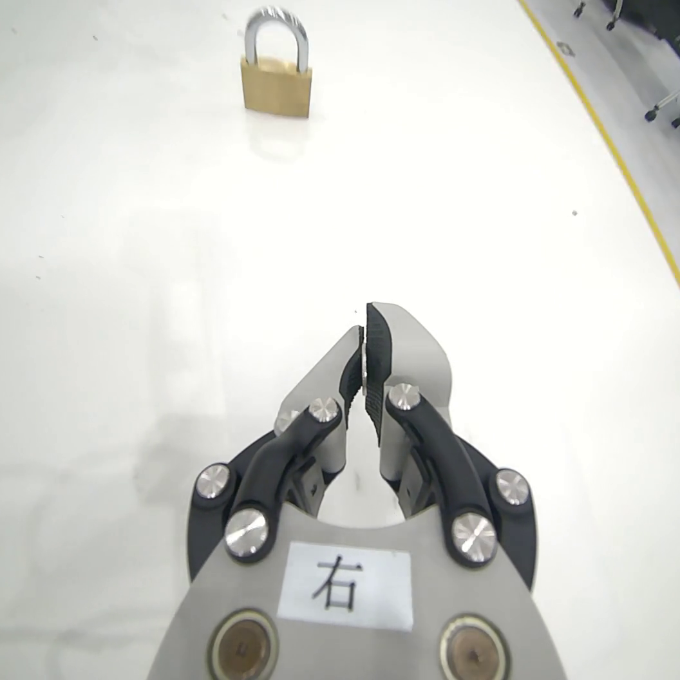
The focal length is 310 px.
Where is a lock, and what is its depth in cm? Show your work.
Position in the image: (275, 91)
Edge pixels: (242, 59), (308, 64)
Span in the image = √((308 − 242)² + (64 − 59)²) = 66 px
Actual span ≈ 4.1 cm
Depth = focal length × actual span ÷ span in the image = 310 × 4.1 ÷ 66 = 19.3 cm
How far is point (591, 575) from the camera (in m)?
0.164
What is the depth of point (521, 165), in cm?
24.6
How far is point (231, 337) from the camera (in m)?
0.163
